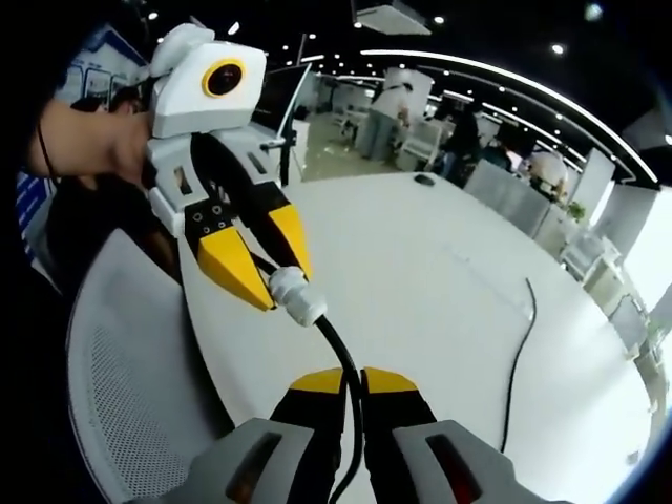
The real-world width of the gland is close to 1.7 cm.
